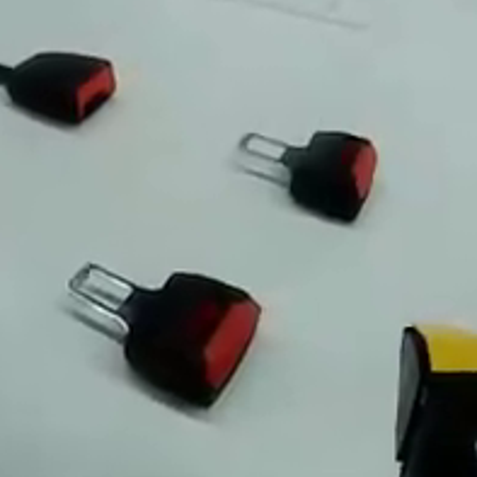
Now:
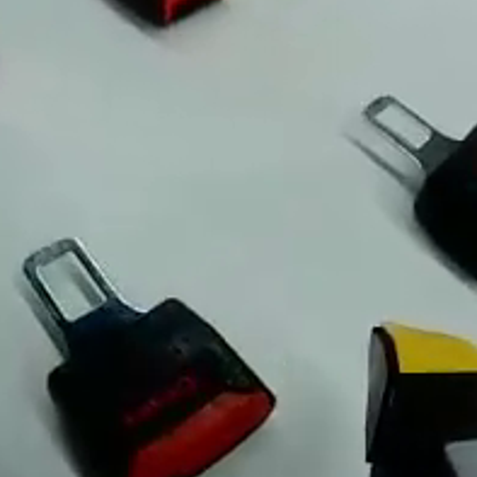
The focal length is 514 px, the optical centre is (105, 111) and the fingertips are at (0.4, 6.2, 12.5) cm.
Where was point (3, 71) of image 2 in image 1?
out of view
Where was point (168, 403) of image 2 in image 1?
[205, 321]
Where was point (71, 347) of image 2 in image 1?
[128, 319]
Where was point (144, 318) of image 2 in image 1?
[164, 288]
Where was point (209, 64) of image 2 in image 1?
[117, 142]
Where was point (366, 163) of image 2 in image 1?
[248, 178]
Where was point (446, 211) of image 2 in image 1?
[310, 188]
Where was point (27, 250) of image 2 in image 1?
[66, 277]
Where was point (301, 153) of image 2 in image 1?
[205, 181]
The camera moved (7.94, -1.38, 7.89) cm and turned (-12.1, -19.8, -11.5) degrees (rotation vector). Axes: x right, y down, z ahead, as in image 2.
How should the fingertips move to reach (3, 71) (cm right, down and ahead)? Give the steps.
Same point in image 1: out of view, so can't triangulate
Depth ≈ 25.6 cm
Right of the camera ≈ -5.2 cm
Down from the camera ≈ -2.1 cm
From the fingertips = (right, down, depth) - fingertips = (-5.2, -2.1, 25.6) - (0.4, 6.2, 12.5) = (-5.6, -8.3, 13.1) cm
If I closed now, would that point be between the fingertips? no
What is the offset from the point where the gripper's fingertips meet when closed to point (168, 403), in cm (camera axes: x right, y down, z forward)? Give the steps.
Same point in image 1: (205, 321)
Lens distortion: significant, but it mostly cancels in the depth
With the camera's turn undone = (205, 321) rotated by (12.1, 19.8, 11.5) degrees = (357, 254)
Parallax in x = 357 - 168 = 189 px
Pixels from centre = 357 - 105 = 252 px
Depth = (focal length * move right - pixels from centre * move ahead) / parallax = (514 * 7.94 - 252 * 7.89) / 189 = (4081.16 - 1988.28) / 189 = 2092.88 / 189 = 11.1 cm
Right of the camera ≈ 1.5 cm
Down from the camera ≈ 7.2 cm
From the fingertips = (right, down, depth) - fingertips = (1.5, 7.2, 11.1) - (0.4, 6.2, 12.5) = (1.1, 1.0, -1.4) cm
If I closed now, would that point be between the fingertips? maybe
